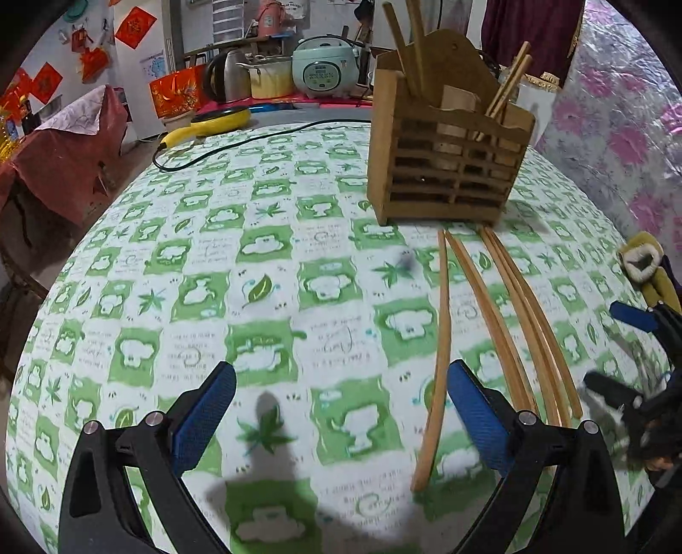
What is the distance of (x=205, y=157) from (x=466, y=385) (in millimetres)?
451

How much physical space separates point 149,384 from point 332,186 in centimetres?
25.4

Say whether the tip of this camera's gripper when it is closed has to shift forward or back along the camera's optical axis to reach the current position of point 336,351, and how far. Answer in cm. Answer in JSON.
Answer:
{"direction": "forward", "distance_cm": 1.9}

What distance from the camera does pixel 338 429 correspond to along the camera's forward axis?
119 mm

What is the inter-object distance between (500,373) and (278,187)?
27.1 centimetres

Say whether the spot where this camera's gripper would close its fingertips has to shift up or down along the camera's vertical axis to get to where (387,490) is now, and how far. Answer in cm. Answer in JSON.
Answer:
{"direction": "down", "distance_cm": 6.3}

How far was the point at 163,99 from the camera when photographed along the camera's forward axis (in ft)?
3.669

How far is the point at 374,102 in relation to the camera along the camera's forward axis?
0.193 metres

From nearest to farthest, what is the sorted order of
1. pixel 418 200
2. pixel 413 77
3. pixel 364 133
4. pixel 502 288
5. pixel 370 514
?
1. pixel 370 514
2. pixel 413 77
3. pixel 502 288
4. pixel 418 200
5. pixel 364 133

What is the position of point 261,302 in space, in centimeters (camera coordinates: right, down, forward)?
(-5.3, 0.8, 16.8)

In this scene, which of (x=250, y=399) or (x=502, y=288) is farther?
(x=502, y=288)

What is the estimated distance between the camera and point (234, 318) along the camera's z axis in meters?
0.158

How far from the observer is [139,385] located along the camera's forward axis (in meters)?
0.119

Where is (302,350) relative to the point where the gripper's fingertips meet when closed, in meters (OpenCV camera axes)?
(-0.023, 0.000, 0.018)

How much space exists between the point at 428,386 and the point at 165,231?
26.7 cm

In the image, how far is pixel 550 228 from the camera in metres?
0.263

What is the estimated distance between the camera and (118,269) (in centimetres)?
18.1

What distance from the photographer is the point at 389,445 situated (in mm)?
115

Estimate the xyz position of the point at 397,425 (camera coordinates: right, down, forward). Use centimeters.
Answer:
(2.9, 7.0, 12.2)

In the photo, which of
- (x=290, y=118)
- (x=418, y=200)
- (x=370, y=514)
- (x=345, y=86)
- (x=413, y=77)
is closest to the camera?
(x=370, y=514)

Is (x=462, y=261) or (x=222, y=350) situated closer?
(x=222, y=350)

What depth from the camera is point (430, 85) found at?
0.592ft

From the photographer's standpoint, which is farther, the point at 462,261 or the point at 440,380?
the point at 462,261

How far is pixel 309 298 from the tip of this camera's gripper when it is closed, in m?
0.055

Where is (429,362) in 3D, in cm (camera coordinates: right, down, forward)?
(5.2, 4.3, 14.7)

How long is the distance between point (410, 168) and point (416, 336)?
5.26 inches

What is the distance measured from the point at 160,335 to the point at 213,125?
517mm
